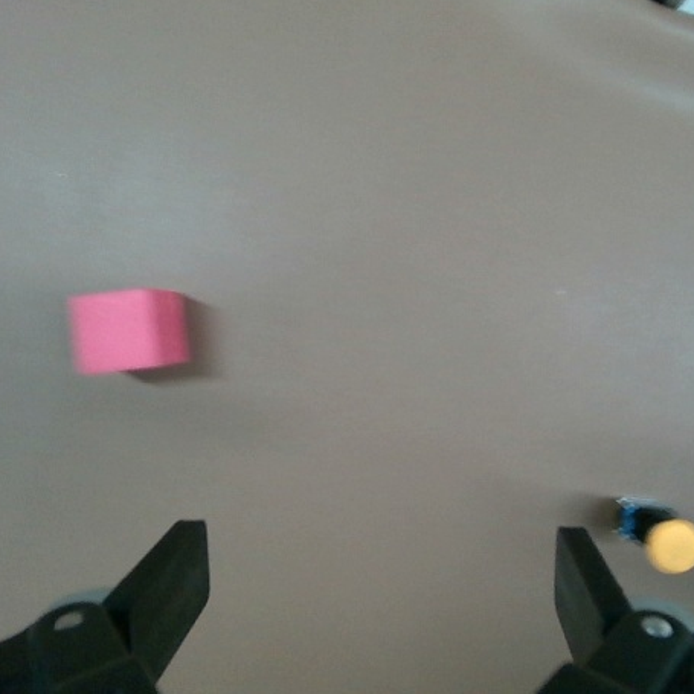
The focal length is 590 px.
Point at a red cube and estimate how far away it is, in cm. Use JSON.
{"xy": [128, 328], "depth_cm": 43.5}
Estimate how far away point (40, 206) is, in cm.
49.2
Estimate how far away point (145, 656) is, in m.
0.12
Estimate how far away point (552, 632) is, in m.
0.51
